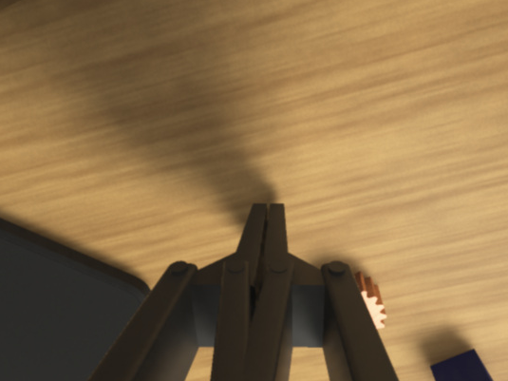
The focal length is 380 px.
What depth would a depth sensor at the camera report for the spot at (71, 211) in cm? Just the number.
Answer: 14.3
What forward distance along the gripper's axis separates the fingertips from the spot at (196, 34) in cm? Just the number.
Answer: 0.5
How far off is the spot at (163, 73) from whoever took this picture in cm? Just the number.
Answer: 12.2
